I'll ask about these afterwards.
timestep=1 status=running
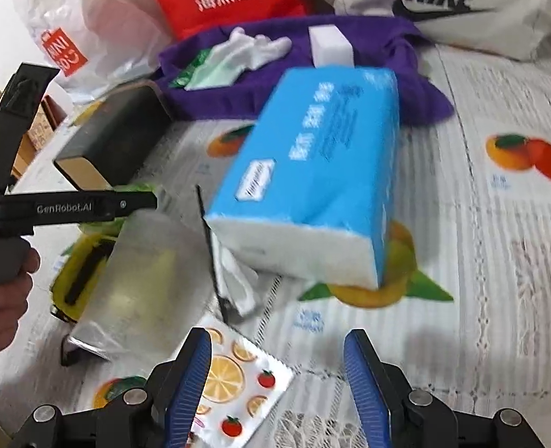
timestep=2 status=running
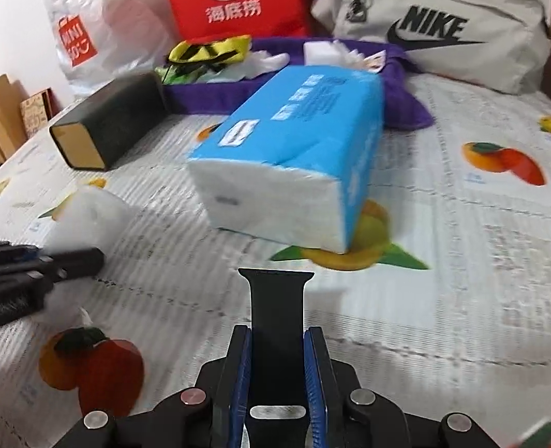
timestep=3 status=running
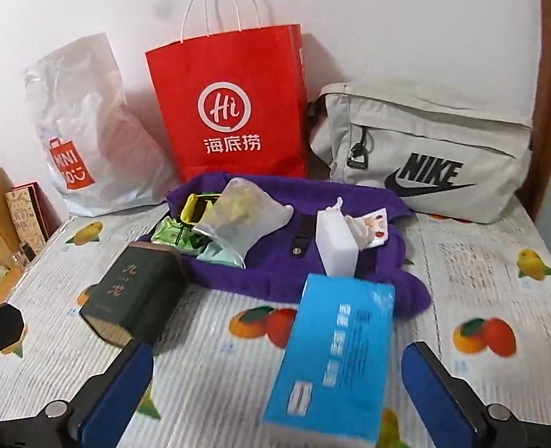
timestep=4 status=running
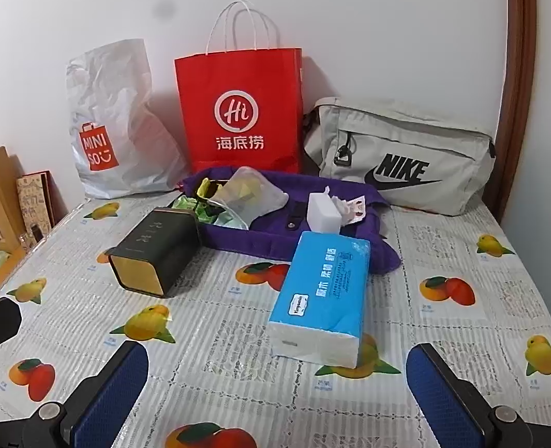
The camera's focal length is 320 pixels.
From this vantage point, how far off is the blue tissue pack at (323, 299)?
~11.9 inches
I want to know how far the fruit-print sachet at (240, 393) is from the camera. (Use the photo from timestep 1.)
~6.1 inches
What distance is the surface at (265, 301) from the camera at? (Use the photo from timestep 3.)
~14.3 inches
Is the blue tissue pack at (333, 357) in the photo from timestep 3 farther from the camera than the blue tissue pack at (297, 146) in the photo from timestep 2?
yep
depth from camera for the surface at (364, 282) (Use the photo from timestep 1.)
~6.6 inches
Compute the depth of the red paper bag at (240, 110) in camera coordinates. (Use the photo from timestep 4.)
~22.9 inches
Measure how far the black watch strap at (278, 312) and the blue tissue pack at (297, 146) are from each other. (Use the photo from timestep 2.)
~3.3 inches
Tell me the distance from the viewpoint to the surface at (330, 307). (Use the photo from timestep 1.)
~6.8 inches
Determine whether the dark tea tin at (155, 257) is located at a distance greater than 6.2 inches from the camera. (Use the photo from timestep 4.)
yep
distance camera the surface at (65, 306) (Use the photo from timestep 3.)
~15.1 inches
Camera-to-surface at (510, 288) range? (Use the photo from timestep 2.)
~5.6 inches
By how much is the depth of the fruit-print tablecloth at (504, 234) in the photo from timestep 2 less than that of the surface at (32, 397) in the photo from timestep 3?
3.6 inches
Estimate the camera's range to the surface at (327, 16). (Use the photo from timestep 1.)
~14.6 inches
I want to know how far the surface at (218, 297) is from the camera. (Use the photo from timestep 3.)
~14.7 inches
